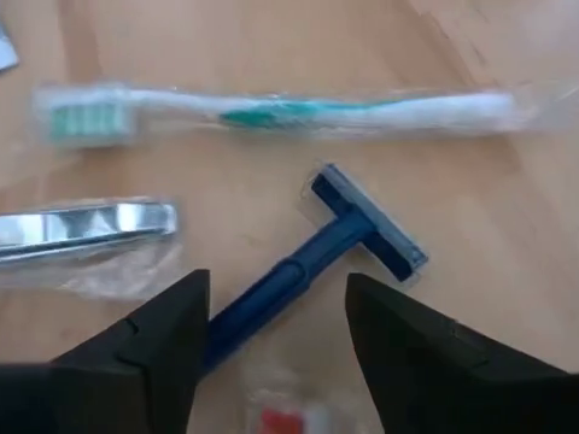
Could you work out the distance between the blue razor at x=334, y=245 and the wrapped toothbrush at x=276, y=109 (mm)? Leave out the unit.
51

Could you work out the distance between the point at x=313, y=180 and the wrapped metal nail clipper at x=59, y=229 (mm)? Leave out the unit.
83

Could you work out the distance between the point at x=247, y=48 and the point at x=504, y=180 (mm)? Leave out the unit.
102

